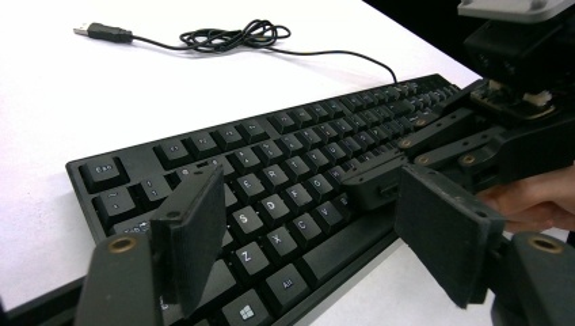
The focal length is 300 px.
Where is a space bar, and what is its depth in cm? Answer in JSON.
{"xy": [332, 254], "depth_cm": 16.2}
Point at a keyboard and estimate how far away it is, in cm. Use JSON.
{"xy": [303, 241], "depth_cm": 16.3}
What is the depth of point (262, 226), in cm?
15.9
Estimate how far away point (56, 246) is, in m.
0.14
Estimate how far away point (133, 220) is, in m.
0.14
